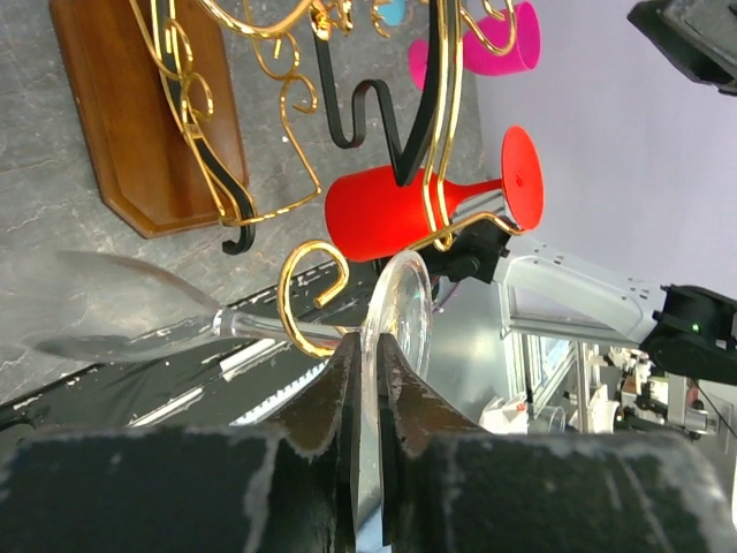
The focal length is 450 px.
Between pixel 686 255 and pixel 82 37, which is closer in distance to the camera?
pixel 82 37

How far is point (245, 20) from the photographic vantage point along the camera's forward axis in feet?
1.449

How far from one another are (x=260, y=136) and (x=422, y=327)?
0.361 m

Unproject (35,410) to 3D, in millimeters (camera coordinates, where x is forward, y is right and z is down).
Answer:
(334, -257, 102)

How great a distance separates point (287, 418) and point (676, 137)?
811 millimetres

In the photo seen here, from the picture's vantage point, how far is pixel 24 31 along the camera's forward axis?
31.7 cm

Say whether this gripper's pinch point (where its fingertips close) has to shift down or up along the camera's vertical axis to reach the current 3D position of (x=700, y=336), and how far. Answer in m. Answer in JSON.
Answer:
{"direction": "down", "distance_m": 0.047}

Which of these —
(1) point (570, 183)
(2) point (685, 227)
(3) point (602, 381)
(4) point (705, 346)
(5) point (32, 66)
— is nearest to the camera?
(5) point (32, 66)

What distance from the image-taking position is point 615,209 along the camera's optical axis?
78.4 cm

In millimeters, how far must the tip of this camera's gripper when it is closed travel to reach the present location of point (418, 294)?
37

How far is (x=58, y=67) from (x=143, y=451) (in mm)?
408

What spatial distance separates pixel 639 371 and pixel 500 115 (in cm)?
87.4

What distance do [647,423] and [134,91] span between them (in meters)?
1.448

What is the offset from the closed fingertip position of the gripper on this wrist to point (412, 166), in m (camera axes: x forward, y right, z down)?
(0.097, 0.023, -0.079)

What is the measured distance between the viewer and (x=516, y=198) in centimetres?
31.4

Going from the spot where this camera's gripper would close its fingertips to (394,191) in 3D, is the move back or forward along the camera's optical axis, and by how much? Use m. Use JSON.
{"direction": "forward", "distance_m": 0.221}

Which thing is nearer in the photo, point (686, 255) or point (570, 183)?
point (686, 255)

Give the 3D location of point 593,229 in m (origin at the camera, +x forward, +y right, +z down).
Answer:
(0.821, 0.400, -0.084)

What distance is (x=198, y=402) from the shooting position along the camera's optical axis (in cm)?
43.3

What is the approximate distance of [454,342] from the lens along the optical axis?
0.794 m

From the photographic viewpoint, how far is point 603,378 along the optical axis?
4.750 ft

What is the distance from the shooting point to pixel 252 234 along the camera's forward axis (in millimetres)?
374

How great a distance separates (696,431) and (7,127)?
3.823ft

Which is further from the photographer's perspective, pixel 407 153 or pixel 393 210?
pixel 393 210

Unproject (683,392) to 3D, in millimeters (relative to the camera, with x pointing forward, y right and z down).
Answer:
(894, 619, 234)

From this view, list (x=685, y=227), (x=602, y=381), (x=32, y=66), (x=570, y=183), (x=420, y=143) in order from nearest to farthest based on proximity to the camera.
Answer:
(x=420, y=143) < (x=32, y=66) < (x=685, y=227) < (x=570, y=183) < (x=602, y=381)

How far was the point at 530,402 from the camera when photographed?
1.080 metres
